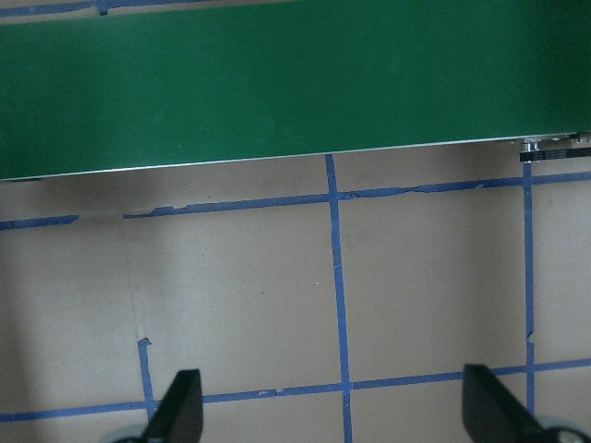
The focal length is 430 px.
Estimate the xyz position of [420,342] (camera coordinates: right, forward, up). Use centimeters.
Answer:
(15.3, 54.0, -15.4)

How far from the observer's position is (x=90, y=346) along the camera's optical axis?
52.4 centimetres

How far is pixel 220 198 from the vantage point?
0.510 metres

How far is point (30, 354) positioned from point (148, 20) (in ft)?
1.372

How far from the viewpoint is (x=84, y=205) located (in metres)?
0.504

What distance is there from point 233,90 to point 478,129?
25.3 centimetres

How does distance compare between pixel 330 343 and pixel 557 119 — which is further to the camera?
pixel 330 343

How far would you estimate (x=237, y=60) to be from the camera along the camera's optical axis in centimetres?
42.2

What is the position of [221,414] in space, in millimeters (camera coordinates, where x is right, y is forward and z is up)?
(-99, 541, -246)

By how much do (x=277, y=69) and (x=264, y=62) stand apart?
0.015 meters

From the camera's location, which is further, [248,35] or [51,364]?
[51,364]

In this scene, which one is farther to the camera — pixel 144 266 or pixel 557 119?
pixel 144 266

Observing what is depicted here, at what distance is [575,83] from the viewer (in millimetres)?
440

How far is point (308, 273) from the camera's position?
524 mm

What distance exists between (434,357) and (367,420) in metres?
0.118

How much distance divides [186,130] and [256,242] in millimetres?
159

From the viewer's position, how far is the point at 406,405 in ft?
1.799

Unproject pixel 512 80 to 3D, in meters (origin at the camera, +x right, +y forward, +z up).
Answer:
(0.219, 0.437, 0.144)

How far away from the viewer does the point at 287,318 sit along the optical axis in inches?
20.85

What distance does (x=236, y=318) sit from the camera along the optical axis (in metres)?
0.527

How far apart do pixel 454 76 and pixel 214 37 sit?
24.4cm
